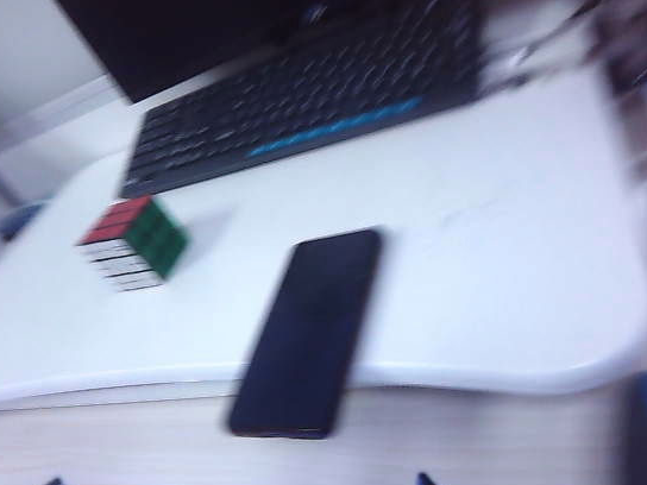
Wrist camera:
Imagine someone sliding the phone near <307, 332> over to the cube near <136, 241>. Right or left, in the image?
left
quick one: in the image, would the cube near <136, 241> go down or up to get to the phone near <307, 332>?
down
